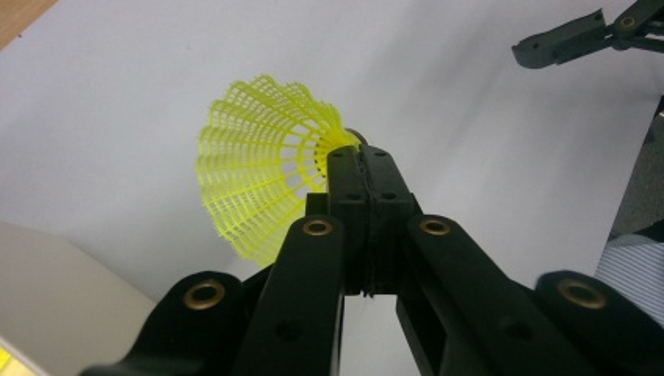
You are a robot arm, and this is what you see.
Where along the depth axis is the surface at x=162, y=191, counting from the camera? about 25.9cm
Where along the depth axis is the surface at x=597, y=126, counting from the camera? about 30.2cm
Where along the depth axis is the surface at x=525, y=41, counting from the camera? about 18.1cm
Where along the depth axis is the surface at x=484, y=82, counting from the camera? about 30.6cm
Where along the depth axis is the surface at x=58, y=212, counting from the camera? about 24.9cm
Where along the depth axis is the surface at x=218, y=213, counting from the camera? about 16.7cm
